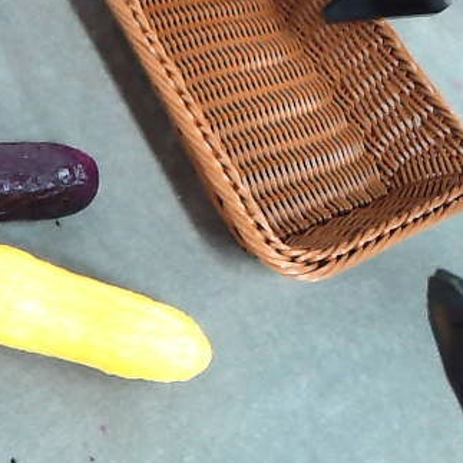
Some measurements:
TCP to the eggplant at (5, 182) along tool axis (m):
0.19
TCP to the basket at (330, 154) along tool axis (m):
0.32
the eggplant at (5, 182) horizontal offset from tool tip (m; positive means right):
-0.10
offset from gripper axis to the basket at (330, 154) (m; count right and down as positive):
0.08, 0.08
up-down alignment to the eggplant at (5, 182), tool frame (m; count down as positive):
0.05
